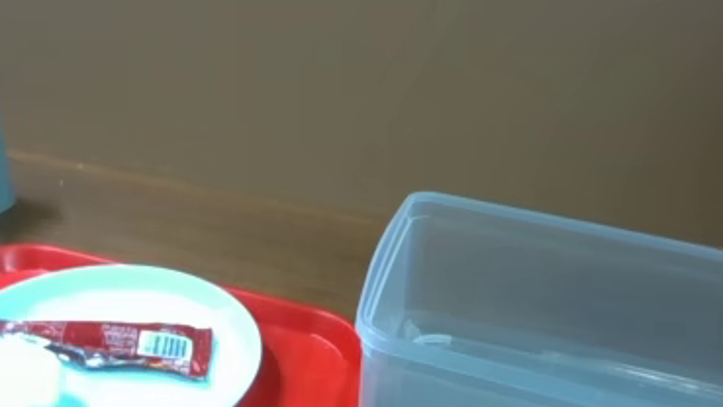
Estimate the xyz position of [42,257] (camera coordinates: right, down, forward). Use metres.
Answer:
(-0.237, 0.040, 0.460)

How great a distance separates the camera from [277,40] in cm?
58.7

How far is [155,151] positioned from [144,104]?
0.162ft

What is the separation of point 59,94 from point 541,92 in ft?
1.567

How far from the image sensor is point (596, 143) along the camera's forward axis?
1.875ft

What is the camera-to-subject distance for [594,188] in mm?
587

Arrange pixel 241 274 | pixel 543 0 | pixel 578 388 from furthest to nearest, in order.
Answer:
pixel 543 0 → pixel 241 274 → pixel 578 388

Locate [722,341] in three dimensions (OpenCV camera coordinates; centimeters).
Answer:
(22.8, 8.8, 40.7)

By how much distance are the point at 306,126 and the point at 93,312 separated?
0.279 meters

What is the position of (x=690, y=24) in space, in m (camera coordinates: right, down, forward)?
(0.262, -0.143, 0.520)

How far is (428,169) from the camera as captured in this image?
0.609 meters

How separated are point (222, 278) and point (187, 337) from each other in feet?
0.334

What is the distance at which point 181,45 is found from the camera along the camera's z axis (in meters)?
0.605

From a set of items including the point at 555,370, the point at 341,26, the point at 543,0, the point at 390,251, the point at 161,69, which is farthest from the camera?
the point at 161,69

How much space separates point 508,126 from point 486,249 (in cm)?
19.1

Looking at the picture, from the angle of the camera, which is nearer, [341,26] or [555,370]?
[555,370]

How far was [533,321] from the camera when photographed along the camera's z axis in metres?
0.443

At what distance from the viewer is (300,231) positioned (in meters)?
0.584

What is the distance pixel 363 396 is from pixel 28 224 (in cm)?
38.0

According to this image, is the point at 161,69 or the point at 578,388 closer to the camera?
the point at 578,388

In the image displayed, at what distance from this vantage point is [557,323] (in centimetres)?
43.7

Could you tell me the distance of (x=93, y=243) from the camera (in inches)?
20.18

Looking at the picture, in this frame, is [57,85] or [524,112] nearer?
[524,112]
